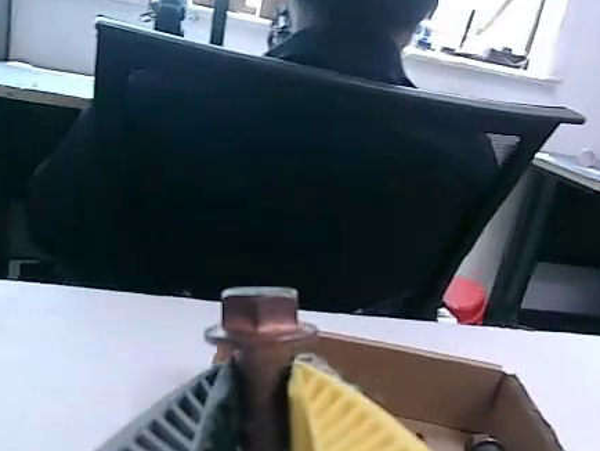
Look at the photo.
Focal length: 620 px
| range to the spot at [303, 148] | 23 in |
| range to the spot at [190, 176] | 24 in |
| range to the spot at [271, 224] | 25 in |
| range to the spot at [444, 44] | 83 in |
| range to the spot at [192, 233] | 25 in |
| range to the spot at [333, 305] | 27 in |
